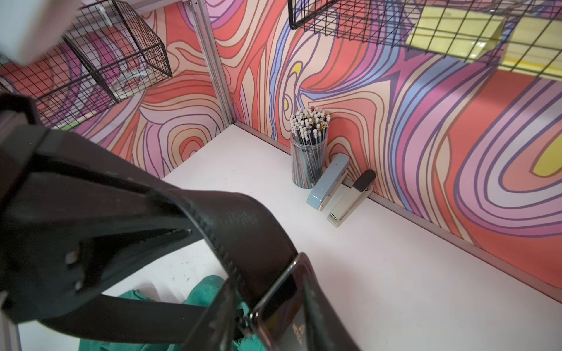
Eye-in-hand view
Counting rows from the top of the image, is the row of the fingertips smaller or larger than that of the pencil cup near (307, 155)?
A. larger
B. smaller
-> A
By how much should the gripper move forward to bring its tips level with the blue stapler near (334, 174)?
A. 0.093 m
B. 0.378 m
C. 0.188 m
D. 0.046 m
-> B
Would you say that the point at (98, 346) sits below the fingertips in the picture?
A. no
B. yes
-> B
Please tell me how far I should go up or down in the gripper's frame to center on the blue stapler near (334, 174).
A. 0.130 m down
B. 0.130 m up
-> A
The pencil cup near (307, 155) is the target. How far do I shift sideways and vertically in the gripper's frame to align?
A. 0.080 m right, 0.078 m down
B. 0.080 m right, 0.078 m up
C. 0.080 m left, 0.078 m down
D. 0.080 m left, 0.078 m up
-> A
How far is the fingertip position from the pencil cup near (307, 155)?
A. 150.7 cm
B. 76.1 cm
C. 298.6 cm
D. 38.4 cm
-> D
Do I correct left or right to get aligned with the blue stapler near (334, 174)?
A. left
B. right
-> B
